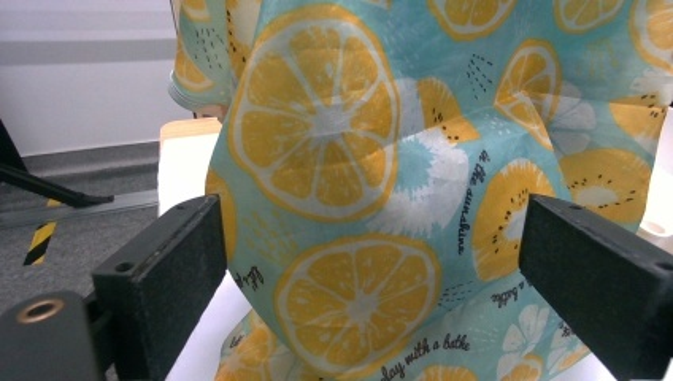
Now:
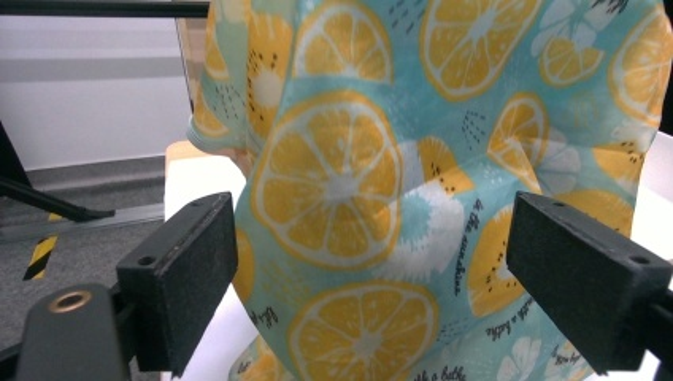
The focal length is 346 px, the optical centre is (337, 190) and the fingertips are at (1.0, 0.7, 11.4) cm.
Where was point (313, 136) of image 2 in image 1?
[297, 59]
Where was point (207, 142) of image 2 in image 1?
[190, 97]
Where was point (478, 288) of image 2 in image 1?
[484, 248]
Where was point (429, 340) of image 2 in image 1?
[430, 304]
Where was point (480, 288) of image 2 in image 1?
[485, 248]
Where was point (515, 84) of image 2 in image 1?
[526, 28]
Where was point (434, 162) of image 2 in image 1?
[435, 108]
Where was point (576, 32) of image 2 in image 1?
out of view
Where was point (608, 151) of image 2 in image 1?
[627, 105]
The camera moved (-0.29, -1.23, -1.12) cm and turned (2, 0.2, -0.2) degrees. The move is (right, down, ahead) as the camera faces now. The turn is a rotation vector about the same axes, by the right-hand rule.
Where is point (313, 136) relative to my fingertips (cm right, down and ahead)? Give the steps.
Same point in image 1: (297, 59)
Lens distortion: small
Without the rotation = (297, 59) rotated by (-2, -0.2, 0.2) degrees = (297, 72)
Disparity in y = 72 − 136 = -64 px
Pixels from centre = 72 − 190 = -118 px
Depth = (focal length × move down − pixels from centre × move ahead) ÷ disparity = (346 × (-1.23) − (-118) × (-1.12)) ÷ (-64) = (-425.58 − 132.16) ÷ (-64) = -557.74 ÷ (-64) = 8.7 cm
Right of the camera = (x − centre x) × depth ÷ focal length = (313 − 337) × 8.7 ÷ 346 = -0.6 cm
Down from the camera = (y − centre y) × depth ÷ focal length = (136 − 190) × 8.7 ÷ 346 = -1.4 cm
From the fingertips = (right, down, depth) − fingertips = (-0.6, -1.4, 8.7) − (1.0, 0.7, 11.4) = (-1.6, -2.1, -2.7) cm
Between the fingers? no
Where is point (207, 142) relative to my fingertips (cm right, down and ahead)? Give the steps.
Same point in image 1: (190, 97)
Lens distortion: small
Without the rotation = (190, 97) rotated by (-2, -0.2, 0.2) degrees = (190, 109)
Disparity in y = 109 − 142 = -33 px
Pixels from centre = 109 − 190 = -81 px
Depth = (focal length × move down − pixels from centre × move ahead) ÷ disparity = (346 × (-1.23) − (-81) × (-1.12)) ÷ (-33) = (-425.58 − 90.72) ÷ (-33) = -516.3 ÷ (-33) = 15.6 cm
Right of the camera = (x − centre x) × depth ÷ focal length = (207 − 337) × 15.6 ÷ 346 = -5.9 cm
Down from the camera = (y − centre y) × depth ÷ focal length = (142 − 190) × 15.6 ÷ 346 = -2.2 cm
From the fingertips = (right, down, depth) − fingertips = (-5.9, -2.2, 15.6) − (1.0, 0.7, 11.4) = (-6.9, -2.9, 4.2) cm
Between the fingers? no
